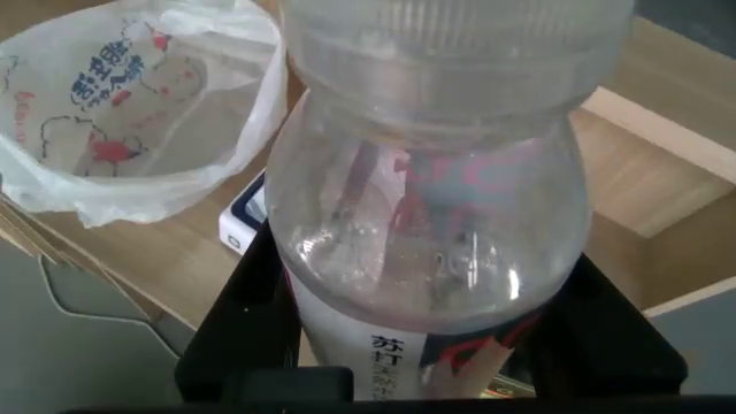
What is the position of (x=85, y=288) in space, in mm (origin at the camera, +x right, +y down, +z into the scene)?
(-771, 223, 1014)

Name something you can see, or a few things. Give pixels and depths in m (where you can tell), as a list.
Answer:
- bottle (437, 230)
- shopping bag (137, 104): 0.555 m
- scanner (248, 213): 0.444 m

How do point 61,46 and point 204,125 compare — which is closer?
point 61,46

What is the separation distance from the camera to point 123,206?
41.7 centimetres

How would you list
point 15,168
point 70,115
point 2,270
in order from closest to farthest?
point 15,168
point 70,115
point 2,270

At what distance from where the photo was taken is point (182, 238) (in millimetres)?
469

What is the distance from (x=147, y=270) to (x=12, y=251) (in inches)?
36.63

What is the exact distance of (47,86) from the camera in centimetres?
43.5

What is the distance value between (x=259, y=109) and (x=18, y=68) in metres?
0.26

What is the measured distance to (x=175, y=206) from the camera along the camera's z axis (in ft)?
1.56

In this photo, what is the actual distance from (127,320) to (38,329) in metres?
0.21

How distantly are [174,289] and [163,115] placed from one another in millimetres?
300

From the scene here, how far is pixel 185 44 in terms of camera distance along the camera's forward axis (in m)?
0.51

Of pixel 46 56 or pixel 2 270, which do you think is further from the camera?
pixel 2 270

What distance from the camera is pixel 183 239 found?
18.46 inches

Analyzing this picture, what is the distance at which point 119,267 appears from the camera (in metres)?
0.44

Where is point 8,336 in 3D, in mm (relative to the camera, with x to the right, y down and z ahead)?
(-908, 329, 939)

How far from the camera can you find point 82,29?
43.4 centimetres
